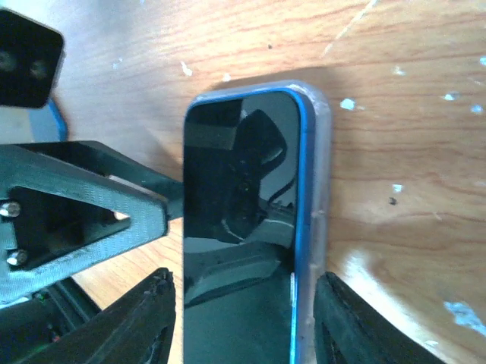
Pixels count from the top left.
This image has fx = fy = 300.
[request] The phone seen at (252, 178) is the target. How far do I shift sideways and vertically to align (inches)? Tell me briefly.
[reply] I'd say 0.1in right and 0.9in up.
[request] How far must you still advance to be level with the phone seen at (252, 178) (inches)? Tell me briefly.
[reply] The phone seen at (252, 178): 1.2in.
